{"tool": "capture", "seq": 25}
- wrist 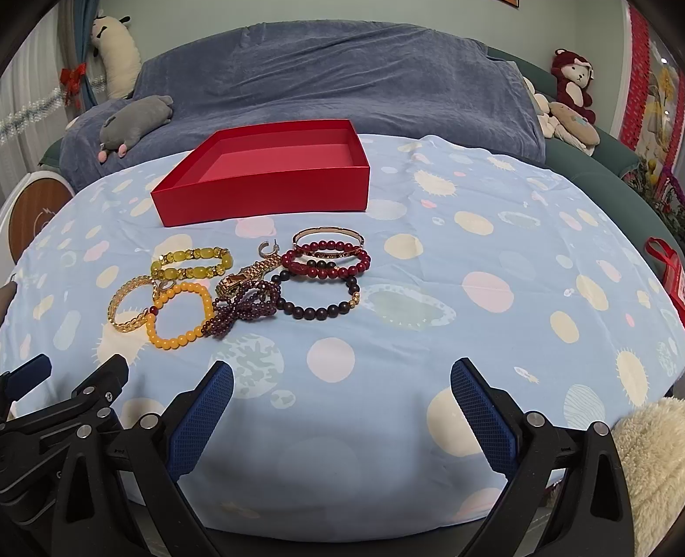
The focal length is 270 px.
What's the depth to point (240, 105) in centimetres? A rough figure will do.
The camera is 104 centimetres from point (240, 105).
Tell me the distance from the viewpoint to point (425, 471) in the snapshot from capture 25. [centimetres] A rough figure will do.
Looks like 11 centimetres.
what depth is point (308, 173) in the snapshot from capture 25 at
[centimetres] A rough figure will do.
Approximately 24 centimetres.
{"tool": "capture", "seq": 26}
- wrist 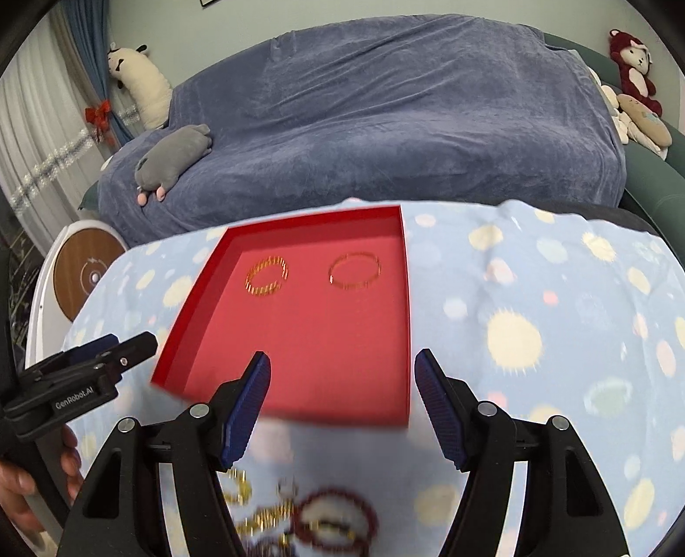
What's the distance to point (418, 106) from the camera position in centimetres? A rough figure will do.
Its depth is about 86 centimetres.
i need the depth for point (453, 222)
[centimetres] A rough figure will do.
The depth is 34 centimetres.
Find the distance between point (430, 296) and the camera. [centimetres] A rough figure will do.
Point (430, 296) sits about 27 centimetres away.
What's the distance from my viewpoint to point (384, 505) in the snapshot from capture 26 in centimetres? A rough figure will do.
That's 14 centimetres.
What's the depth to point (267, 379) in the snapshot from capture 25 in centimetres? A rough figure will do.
About 15 centimetres from the camera.
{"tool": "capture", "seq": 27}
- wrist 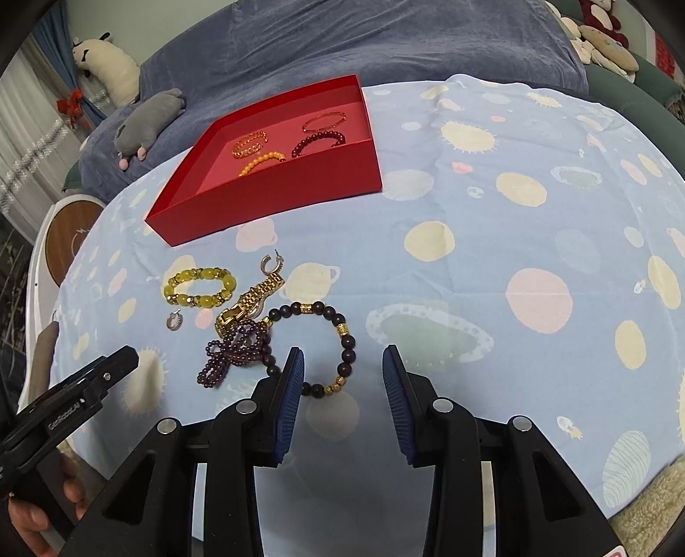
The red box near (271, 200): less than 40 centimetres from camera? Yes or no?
yes
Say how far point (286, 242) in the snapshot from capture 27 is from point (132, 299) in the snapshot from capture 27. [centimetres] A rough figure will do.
My estimate is 20 centimetres.
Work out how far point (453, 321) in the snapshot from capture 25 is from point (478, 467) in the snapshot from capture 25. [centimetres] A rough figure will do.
I get 10 centimetres.
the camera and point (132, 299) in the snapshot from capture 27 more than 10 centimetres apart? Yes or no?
yes
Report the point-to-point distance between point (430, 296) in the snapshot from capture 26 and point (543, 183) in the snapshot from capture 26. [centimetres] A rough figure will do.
Roughly 75 centimetres.
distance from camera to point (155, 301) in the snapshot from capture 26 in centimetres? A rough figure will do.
Around 37 centimetres.
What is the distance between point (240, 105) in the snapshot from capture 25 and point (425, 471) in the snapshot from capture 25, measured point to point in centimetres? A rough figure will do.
It's about 142 centimetres.
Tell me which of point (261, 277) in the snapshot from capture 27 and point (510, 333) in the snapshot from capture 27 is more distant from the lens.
Point (261, 277) in the snapshot from capture 27 sits farther back.
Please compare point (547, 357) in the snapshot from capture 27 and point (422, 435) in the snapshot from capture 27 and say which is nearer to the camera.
Point (422, 435) in the snapshot from capture 27 is closer to the camera.
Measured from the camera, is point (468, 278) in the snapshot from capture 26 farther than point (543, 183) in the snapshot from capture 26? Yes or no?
no
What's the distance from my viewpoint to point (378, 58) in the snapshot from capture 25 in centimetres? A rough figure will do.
The camera is 100 centimetres from point (378, 58) in the snapshot from capture 25.
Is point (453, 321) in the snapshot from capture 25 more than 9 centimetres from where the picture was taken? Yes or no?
yes
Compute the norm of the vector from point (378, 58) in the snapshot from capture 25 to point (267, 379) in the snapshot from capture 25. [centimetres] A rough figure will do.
Straight line: 143 centimetres.
